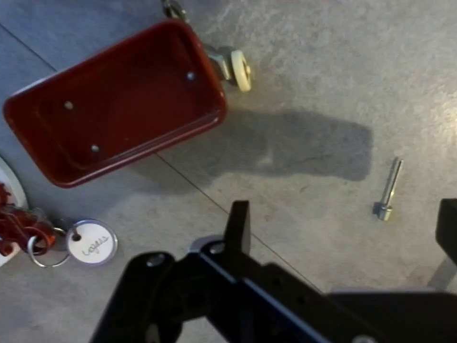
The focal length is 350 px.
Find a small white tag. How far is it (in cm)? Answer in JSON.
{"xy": [92, 250], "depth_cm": 23.2}
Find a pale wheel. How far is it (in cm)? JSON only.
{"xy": [240, 65], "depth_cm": 17.4}
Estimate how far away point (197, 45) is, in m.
0.150
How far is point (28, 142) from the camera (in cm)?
17.0
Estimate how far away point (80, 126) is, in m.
0.181
